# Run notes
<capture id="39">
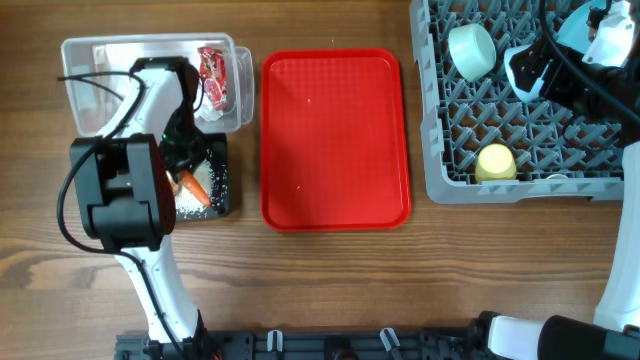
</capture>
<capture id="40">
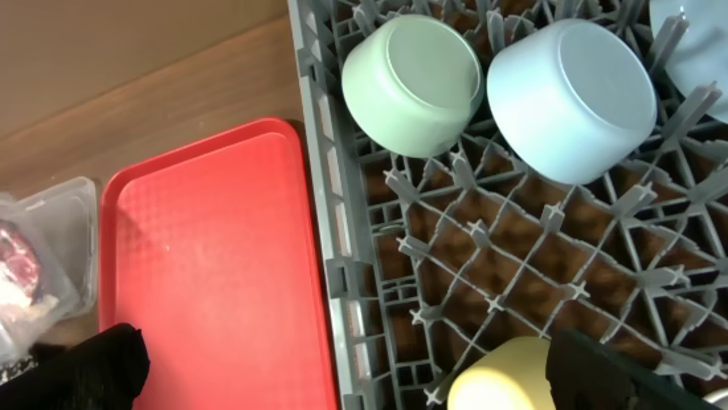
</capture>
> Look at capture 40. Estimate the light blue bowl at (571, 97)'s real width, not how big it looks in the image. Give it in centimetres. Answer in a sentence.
To grasp the light blue bowl at (571, 97), the gripper must open about 11.1 centimeters.
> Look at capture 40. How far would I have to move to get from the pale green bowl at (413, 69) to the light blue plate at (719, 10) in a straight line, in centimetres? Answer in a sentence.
The distance of the pale green bowl at (413, 69) from the light blue plate at (719, 10) is about 21.3 centimeters.
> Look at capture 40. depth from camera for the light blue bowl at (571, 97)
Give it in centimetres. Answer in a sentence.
The depth at the light blue bowl at (571, 97) is 26.4 centimeters.
